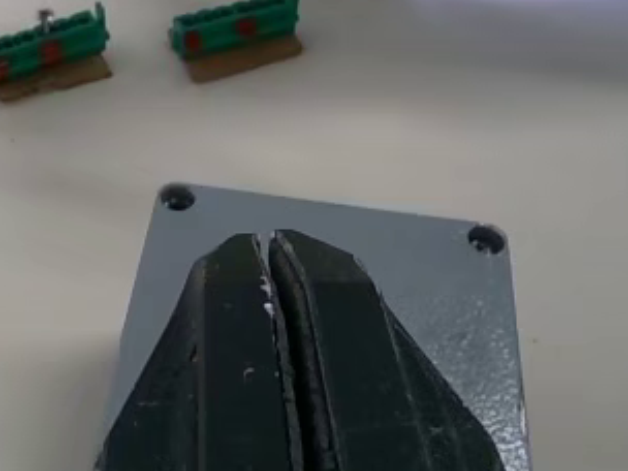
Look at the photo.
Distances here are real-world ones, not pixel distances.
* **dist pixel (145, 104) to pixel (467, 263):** 14.2 cm
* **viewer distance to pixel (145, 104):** 27.3 cm
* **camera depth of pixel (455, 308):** 16.7 cm
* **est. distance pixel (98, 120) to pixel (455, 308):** 15.0 cm
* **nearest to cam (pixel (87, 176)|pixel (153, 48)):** pixel (87, 176)
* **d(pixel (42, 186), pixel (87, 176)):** 1.5 cm
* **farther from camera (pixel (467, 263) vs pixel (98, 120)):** pixel (98, 120)
